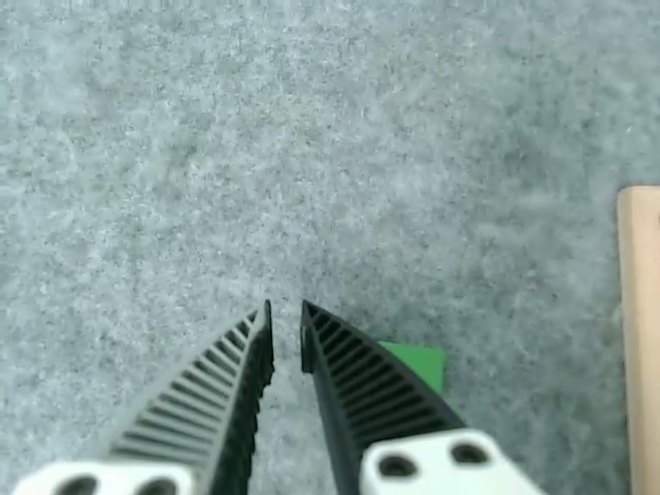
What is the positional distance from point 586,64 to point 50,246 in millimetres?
215

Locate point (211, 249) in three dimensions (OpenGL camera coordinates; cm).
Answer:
(-4.5, 0.3, -17.4)

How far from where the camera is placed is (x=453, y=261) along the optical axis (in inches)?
6.46

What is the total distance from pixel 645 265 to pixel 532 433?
6.4 centimetres

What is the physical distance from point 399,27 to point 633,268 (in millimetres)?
124

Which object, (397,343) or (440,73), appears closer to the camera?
(397,343)

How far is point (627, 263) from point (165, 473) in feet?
0.493

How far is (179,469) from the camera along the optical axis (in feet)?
0.235

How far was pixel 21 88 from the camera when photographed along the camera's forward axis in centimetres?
19.5

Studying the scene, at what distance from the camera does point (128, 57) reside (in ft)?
0.629

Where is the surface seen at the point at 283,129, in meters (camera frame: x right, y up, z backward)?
(-0.019, 0.050, -0.181)

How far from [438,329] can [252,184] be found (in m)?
0.087

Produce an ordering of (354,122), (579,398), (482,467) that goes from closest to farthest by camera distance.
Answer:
(482,467) → (579,398) → (354,122)

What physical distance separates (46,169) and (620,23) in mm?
232

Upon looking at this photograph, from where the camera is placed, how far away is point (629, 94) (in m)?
0.170

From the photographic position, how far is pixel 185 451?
7.9cm

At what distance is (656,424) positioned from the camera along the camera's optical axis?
0.139m

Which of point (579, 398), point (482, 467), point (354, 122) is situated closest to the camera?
point (482, 467)

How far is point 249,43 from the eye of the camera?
0.190 m

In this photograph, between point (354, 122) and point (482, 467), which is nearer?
point (482, 467)

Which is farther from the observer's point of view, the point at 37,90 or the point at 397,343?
the point at 37,90

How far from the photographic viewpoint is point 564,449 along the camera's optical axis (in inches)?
5.84

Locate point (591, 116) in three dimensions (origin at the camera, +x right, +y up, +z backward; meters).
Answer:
(0.095, 0.052, -0.170)
